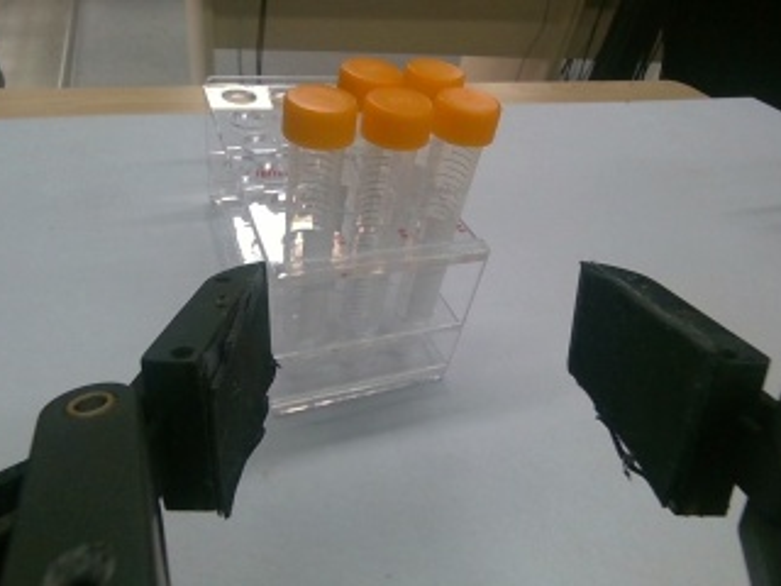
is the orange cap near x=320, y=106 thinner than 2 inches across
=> Yes.
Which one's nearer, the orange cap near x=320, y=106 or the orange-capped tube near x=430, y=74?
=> The orange cap is nearer the lens.
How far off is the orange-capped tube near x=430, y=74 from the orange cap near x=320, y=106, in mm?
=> I'd say 50 millimetres.
